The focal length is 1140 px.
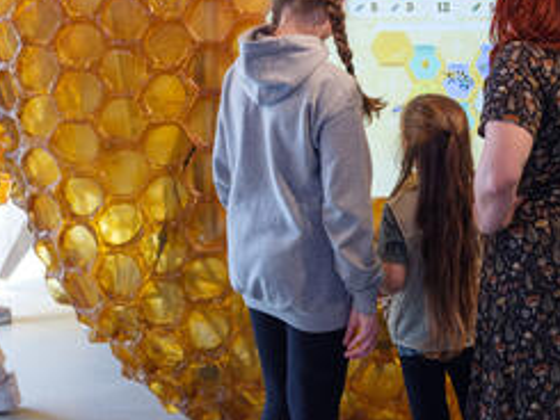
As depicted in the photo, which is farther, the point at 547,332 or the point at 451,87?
the point at 451,87

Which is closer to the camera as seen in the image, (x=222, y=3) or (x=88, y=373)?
(x=222, y=3)

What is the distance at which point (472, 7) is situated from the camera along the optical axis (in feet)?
8.38

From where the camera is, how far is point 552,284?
6.30 ft

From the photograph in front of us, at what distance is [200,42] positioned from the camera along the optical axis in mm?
2626

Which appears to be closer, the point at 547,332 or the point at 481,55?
the point at 547,332

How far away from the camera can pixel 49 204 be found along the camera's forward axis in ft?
8.85

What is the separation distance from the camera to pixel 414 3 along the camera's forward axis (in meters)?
2.57

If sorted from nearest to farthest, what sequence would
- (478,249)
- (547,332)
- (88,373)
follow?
(547,332) < (478,249) < (88,373)

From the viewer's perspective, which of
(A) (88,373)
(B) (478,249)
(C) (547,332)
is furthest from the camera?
(A) (88,373)

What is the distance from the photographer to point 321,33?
2.02m

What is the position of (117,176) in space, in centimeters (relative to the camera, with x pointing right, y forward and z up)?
(-38, 267, 8)

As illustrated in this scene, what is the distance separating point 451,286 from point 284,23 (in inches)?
24.3

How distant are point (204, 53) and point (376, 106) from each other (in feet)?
2.06

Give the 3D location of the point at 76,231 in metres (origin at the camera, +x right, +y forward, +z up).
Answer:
(-0.47, 2.69, -0.05)

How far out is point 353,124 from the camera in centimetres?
197

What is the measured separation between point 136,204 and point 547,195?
109 centimetres

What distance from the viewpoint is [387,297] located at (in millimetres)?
2352

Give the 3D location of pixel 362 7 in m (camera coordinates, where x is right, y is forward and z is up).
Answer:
(0.19, 2.59, 0.46)

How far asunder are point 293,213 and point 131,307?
2.71ft

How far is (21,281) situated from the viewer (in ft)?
15.6

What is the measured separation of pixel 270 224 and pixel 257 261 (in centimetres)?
7

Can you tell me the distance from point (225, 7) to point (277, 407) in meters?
0.95
